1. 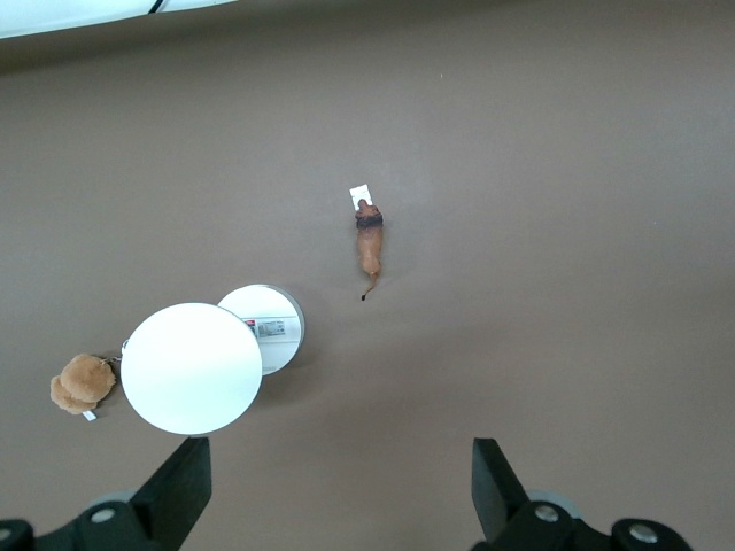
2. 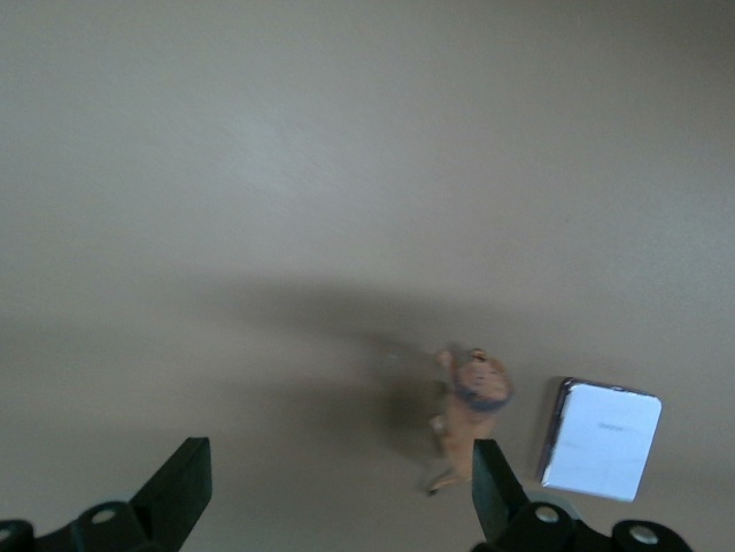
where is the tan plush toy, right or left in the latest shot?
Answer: Right
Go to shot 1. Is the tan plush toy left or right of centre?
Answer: Left
